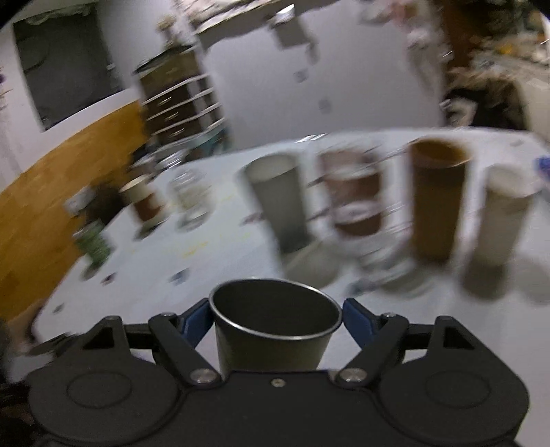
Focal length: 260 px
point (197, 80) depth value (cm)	102.0
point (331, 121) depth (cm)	114.1
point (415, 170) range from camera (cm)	20.8
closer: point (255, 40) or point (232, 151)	point (255, 40)
